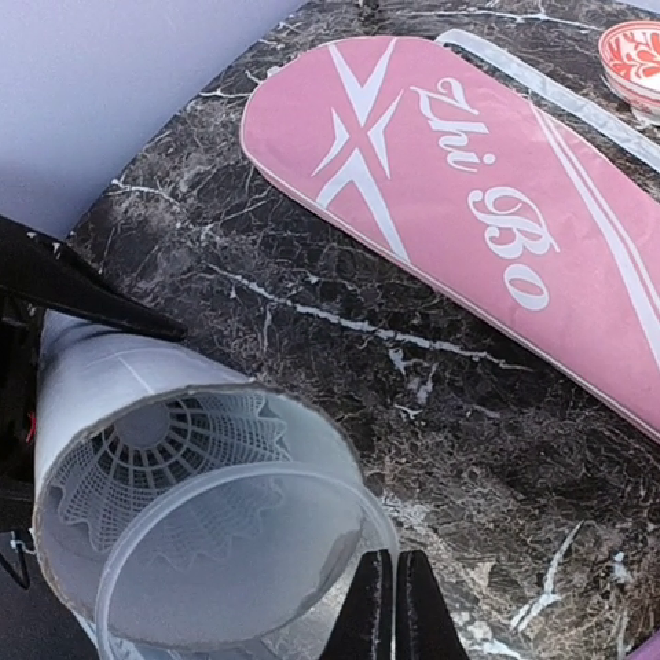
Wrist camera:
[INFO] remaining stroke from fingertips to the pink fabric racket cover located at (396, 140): 35.9 cm.
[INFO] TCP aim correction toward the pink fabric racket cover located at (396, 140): 0.2 cm to the right and 6.9 cm up.
